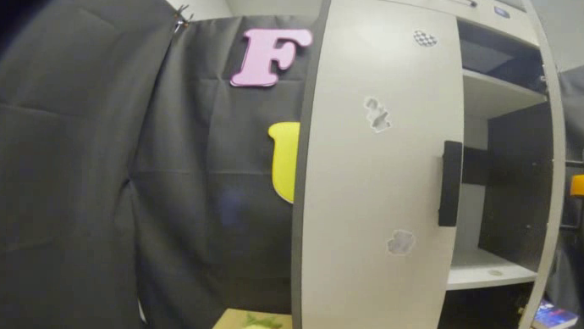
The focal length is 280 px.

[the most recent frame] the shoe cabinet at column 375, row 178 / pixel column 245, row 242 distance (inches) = 24
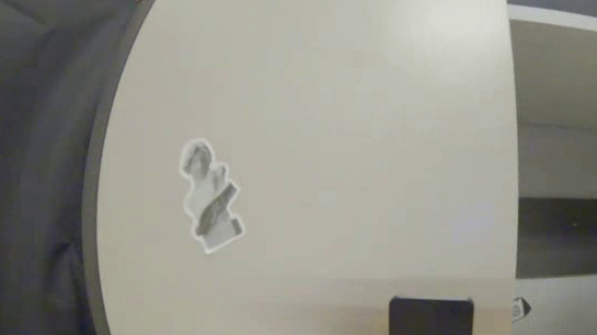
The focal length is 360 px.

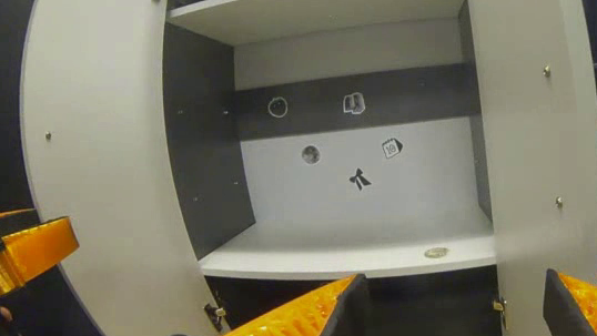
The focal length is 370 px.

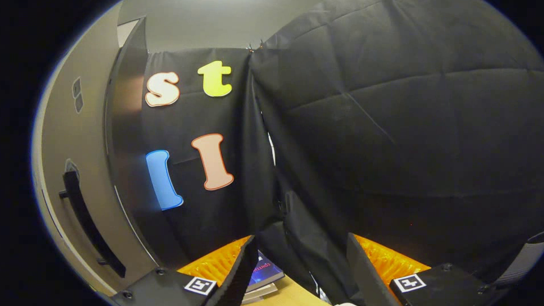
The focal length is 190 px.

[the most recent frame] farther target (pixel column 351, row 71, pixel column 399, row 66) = pixel column 351, row 71
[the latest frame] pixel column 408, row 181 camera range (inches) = 16
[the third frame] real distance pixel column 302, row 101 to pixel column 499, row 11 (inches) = 20
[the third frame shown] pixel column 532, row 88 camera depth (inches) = 8
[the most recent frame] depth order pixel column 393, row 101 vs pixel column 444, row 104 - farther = pixel column 393, row 101
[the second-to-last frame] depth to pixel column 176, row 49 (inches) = 22
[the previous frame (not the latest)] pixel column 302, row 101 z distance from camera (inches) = 29
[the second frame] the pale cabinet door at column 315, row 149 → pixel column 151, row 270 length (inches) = 5
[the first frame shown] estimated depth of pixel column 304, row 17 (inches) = 41
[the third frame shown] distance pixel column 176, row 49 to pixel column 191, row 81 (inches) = 3
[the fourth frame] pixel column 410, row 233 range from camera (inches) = 16
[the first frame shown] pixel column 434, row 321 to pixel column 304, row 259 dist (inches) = 11
